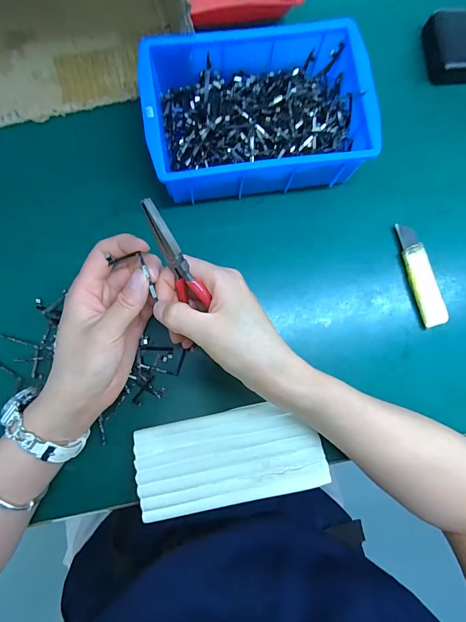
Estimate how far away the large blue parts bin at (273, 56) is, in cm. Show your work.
Edge pixels: (143, 126), (378, 99)
Real size parallel to the image plane ≈ 22.6 cm
Size in the image = sqrt((378 - 143)^2 + (126 - 99)^2) = 237 px
Focal length ≈ 350 px
Depth = focal length * real size / size in the image = 350 * 22.6 / 237 = 33.4 cm
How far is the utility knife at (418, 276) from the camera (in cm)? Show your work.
Edge pixels: (402, 225), (438, 326)
Real size parallel to the image plane ≈ 10.7 cm
Size in the image = sqrt((438 - 402)^2 + (326 - 225)^2) = 107 px
Depth = focal length * real size / size in the image = 350 * 10.7 / 107 = 35.0 cm
